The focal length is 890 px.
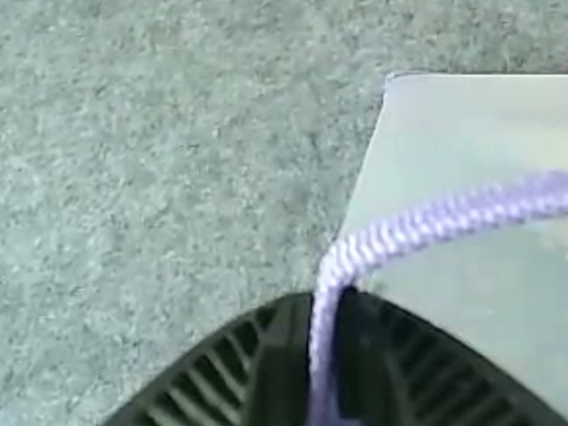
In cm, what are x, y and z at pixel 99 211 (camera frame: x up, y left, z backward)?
(0.1, 5.8, -28.9)

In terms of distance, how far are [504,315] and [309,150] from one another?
0.261ft

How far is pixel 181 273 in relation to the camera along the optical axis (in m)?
0.28

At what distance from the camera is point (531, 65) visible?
26.2 cm

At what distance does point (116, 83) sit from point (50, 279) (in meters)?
0.07

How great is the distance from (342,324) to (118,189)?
6.89 inches

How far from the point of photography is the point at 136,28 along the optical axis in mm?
288

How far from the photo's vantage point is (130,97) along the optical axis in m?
0.29

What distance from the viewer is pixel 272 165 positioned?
0.28 metres

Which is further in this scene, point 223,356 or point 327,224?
point 327,224

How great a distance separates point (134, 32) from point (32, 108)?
4.1 cm

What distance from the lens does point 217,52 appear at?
28.3 centimetres

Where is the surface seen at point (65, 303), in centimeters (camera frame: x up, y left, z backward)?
(-2.8, 6.7, -29.1)

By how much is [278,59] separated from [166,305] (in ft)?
0.28

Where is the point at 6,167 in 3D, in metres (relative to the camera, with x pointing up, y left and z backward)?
(0.015, 0.087, -0.295)

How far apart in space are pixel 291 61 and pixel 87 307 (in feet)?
0.33

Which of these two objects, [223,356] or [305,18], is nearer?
[223,356]

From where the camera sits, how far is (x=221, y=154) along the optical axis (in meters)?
0.28

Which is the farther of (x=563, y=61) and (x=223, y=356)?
(x=563, y=61)

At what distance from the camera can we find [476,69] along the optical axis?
0.27 m

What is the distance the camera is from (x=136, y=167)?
0.942ft
